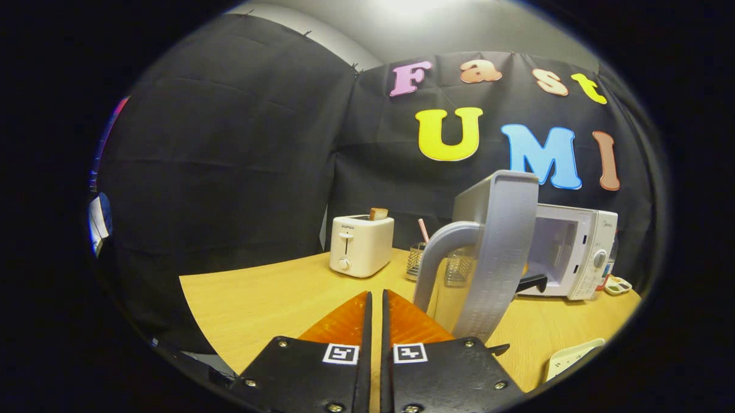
1. Is a white toaster in the frame? Write 1 for yes and 0 for no.
1
2. Report the point-to-point distance between the wooden tabletop near [260, 304] and pixel [340, 255]. Tell me briefly.
Somewhere around 246 millimeters.
